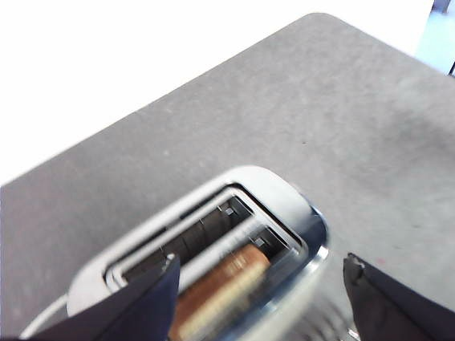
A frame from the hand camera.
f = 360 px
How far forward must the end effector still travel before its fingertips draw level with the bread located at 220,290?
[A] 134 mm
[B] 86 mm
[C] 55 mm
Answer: [A]
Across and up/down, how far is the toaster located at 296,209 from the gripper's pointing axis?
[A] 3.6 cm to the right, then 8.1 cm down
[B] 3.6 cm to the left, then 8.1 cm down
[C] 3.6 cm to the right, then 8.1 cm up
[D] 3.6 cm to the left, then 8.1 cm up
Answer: [A]
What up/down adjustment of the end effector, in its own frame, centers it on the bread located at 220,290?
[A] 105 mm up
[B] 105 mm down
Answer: [B]
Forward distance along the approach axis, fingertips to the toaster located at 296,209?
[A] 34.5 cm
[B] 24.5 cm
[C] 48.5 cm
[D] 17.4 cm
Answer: [B]
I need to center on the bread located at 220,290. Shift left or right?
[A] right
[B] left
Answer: [B]
